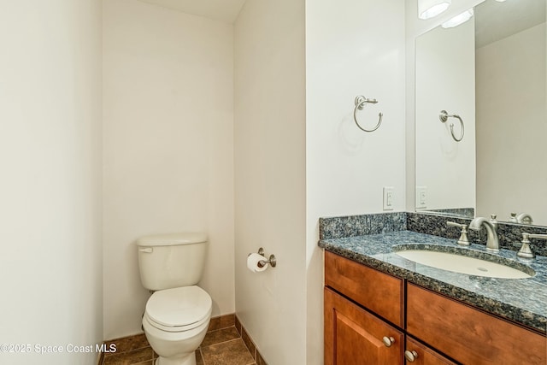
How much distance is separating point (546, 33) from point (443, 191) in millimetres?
746

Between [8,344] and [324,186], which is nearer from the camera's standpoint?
[8,344]

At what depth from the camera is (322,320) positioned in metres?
1.22

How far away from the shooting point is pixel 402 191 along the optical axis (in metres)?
1.50

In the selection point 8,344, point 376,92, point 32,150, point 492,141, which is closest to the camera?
point 8,344

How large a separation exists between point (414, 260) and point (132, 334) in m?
1.95

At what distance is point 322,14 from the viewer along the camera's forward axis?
1.24 metres

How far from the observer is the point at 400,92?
150 cm

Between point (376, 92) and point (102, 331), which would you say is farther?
point (102, 331)

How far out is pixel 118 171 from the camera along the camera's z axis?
1869mm

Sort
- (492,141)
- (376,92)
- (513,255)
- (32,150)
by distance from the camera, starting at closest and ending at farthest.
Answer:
(32,150) → (513,255) → (492,141) → (376,92)

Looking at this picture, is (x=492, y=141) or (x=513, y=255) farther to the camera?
(x=492, y=141)

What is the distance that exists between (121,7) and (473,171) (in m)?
2.45

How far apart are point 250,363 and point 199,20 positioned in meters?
2.54

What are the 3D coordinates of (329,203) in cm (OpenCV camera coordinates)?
(27, 10, 126)

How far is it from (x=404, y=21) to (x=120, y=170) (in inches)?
81.1

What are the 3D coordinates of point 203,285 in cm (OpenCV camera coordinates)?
(-56, 82, 211)

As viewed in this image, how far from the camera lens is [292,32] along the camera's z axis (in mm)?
1309

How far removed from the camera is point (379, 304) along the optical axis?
942 mm

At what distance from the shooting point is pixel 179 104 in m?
2.04

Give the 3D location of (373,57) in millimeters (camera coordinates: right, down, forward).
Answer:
(530, -665, 1400)

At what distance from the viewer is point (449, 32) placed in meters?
1.35

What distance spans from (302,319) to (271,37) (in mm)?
1524
